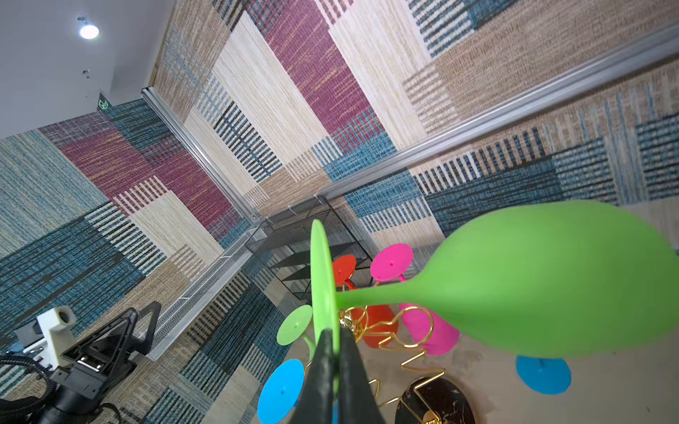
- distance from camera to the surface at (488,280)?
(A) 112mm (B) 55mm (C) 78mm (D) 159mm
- (A)
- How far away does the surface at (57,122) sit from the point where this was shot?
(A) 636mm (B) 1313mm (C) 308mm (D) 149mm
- (A)
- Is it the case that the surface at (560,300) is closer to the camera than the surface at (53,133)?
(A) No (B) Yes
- (B)
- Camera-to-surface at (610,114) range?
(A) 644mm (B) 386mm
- (B)
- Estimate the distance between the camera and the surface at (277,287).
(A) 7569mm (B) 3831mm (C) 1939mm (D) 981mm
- (D)
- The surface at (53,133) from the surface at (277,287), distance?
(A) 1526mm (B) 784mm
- (B)
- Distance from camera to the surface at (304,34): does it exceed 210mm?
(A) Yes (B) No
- (A)
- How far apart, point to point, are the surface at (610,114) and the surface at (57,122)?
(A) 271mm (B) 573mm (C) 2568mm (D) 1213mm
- (D)
